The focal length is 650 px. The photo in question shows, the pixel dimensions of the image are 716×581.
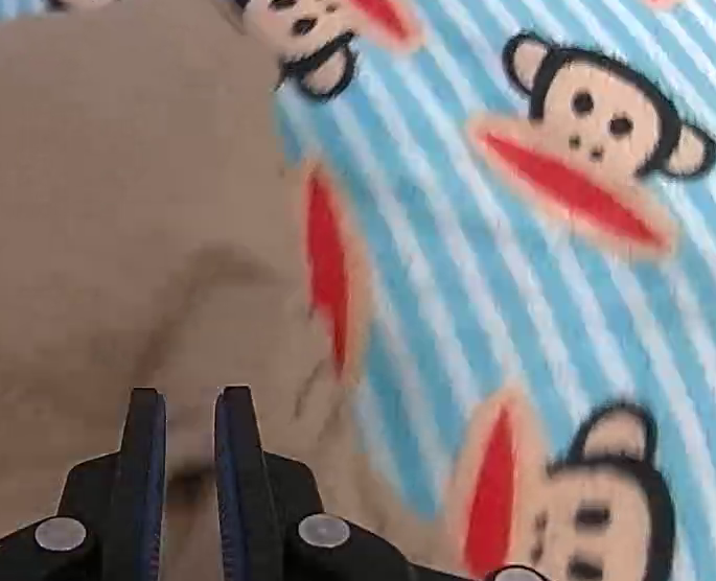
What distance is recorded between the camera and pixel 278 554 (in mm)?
76

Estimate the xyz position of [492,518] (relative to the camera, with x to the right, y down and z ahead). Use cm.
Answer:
(4.1, 6.4, 17.4)

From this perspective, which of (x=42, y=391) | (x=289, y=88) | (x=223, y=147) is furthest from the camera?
(x=289, y=88)

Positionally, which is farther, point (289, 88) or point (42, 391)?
point (289, 88)

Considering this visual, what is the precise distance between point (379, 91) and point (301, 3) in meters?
0.055

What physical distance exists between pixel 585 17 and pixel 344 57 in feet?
0.312

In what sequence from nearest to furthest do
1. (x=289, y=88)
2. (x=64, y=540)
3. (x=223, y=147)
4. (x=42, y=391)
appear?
1. (x=64, y=540)
2. (x=42, y=391)
3. (x=223, y=147)
4. (x=289, y=88)

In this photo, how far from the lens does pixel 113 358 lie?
0.527 ft

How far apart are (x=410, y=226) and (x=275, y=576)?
146 mm

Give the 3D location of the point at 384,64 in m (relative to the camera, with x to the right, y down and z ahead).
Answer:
(0.012, -0.081, 0.226)

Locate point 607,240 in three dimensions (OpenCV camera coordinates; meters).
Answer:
(0.080, -0.014, 0.193)

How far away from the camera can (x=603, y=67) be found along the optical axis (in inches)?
8.26

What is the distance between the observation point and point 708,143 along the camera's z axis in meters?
0.193

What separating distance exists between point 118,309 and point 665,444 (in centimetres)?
16.1

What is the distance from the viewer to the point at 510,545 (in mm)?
170

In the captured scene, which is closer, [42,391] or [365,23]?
[42,391]

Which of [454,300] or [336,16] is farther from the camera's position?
[336,16]

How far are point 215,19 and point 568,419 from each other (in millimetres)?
172

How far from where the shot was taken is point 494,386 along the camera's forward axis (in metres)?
0.187

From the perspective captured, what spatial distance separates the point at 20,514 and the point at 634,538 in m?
0.172

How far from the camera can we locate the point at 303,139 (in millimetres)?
221

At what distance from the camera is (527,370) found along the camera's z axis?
18.6 centimetres

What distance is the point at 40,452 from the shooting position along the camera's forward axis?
155 millimetres
